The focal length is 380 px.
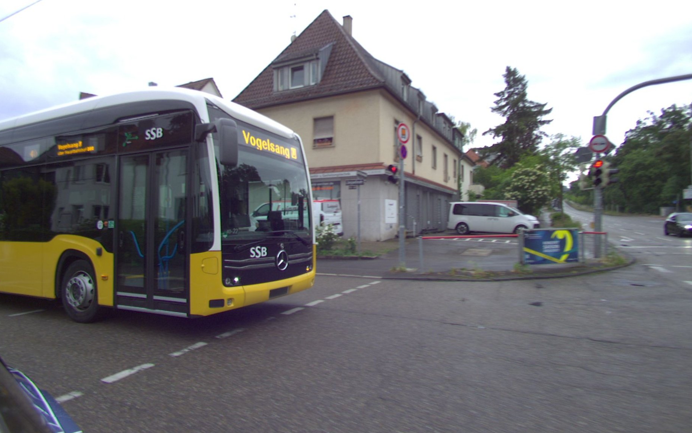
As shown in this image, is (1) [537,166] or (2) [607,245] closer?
(2) [607,245]

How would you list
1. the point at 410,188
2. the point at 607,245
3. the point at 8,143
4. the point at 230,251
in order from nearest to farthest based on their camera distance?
the point at 230,251
the point at 8,143
the point at 607,245
the point at 410,188

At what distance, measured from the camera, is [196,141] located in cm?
490

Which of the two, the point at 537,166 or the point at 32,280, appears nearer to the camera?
the point at 32,280

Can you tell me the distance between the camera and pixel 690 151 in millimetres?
59254

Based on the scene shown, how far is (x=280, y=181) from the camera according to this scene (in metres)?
6.80

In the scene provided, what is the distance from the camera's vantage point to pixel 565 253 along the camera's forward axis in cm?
1013

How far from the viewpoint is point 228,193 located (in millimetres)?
7378

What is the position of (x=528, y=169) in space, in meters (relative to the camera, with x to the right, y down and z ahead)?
(17.14, -4.27, 35.40)

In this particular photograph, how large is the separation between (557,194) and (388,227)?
2082 centimetres

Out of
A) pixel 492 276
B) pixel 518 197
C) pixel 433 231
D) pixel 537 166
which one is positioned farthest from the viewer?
pixel 537 166

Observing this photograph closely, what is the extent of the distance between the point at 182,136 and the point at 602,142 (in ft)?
42.1

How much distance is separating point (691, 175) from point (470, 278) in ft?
244

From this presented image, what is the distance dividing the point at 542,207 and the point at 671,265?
2216cm

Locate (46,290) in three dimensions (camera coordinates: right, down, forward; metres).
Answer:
(-4.52, 1.08, 5.64)

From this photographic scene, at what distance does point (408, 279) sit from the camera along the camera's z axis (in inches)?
385

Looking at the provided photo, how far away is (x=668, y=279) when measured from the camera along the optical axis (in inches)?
354

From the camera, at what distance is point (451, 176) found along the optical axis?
3197 cm

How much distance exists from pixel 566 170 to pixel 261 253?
136ft

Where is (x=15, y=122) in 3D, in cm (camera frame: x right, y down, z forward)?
(-564, -156, 635)

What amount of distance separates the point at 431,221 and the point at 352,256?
13.8m

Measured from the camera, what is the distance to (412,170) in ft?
71.6

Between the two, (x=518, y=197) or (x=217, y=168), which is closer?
(x=217, y=168)
